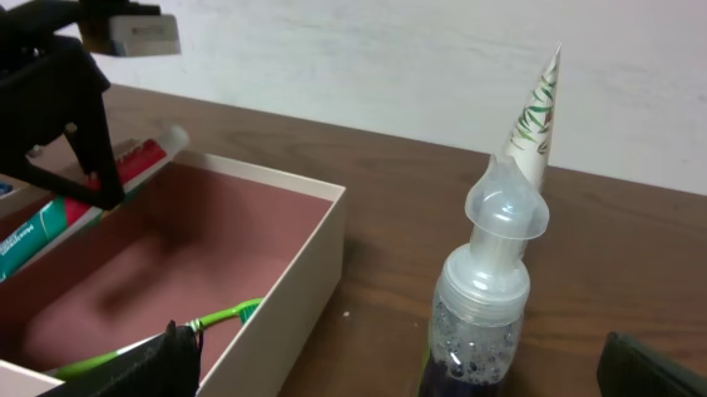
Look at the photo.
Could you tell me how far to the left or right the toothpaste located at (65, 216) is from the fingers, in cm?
From here, 19.8 centimeters left.
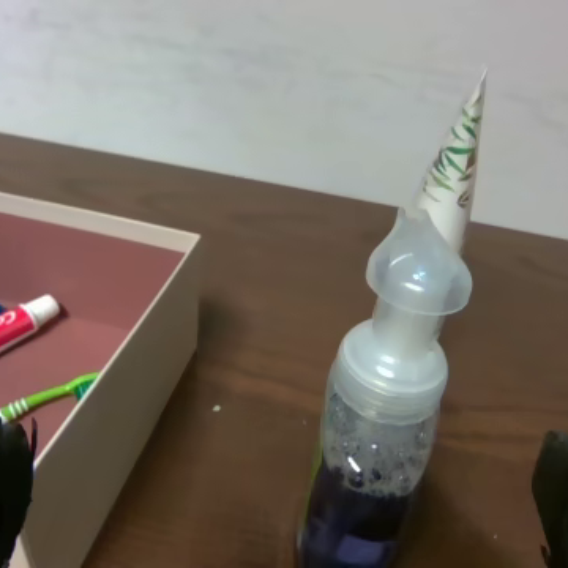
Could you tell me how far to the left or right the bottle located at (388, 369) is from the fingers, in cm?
From here, 3.6 centimeters right.
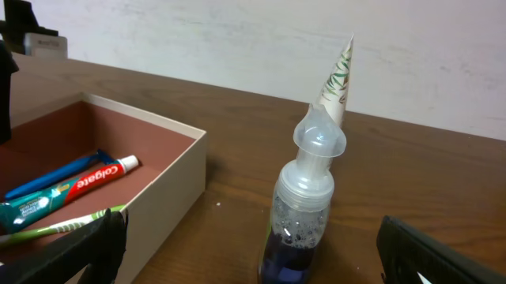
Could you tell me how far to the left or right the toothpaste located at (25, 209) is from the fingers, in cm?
From here, 23.6 centimeters left.
